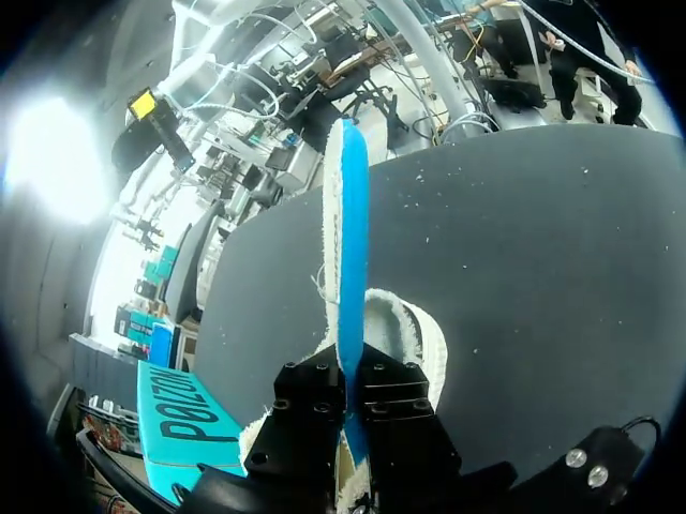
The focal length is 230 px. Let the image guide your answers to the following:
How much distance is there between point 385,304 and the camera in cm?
13.2

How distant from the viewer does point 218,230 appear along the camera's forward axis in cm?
109.8

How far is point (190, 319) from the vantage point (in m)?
0.951

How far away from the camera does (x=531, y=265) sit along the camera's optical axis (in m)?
0.122

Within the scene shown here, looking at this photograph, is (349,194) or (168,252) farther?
(168,252)

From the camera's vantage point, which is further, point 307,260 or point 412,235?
point 307,260

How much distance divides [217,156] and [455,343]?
396.4 cm

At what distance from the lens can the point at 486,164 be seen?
0.561 feet

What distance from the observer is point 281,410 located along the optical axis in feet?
0.218

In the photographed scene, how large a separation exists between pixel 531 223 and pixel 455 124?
2.621ft

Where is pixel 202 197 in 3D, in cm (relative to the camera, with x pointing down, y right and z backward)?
(-115.2, -256.9, -308.4)

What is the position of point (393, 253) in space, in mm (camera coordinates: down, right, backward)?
(-11, 36, -201)

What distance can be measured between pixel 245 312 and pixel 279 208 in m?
0.198

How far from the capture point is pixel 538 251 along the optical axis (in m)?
0.121

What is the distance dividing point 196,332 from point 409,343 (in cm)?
124.4

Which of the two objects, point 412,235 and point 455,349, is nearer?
point 455,349

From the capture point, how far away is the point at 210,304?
1.528ft

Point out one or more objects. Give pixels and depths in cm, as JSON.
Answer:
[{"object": "insole", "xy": [347, 235], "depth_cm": 7.9}]
